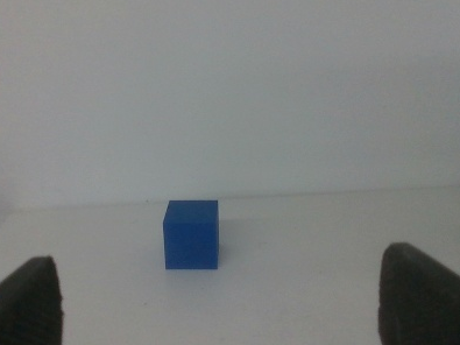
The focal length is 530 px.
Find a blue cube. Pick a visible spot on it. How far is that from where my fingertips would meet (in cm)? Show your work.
Where the fingertips would meet: at (224, 291), depth ≈ 11.9 cm
Blue cube: at (190, 222), depth ≈ 49.8 cm
Forward = object depth − fingertip depth = 49.8 − 11.9 = 37.9 cm
Right of the fingertips ≈ -1.9 cm
Down from the fingertips ≈ 3.3 cm
Distance = √(forward² + right² + down²) = √(37.9² + (-1.9)² + 3.3²) = 38.1 cm
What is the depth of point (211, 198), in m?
0.673
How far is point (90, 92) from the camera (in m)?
0.620
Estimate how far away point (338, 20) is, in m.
0.603
